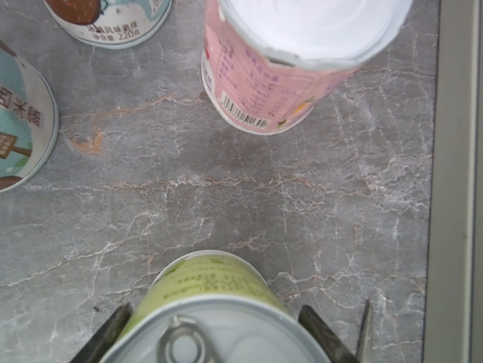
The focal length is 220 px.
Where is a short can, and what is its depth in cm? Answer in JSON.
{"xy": [104, 23], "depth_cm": 11.1}
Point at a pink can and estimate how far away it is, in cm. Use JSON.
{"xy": [264, 84], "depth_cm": 8.5}
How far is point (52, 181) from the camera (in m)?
0.12
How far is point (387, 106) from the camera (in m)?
0.14
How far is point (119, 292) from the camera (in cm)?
11.7
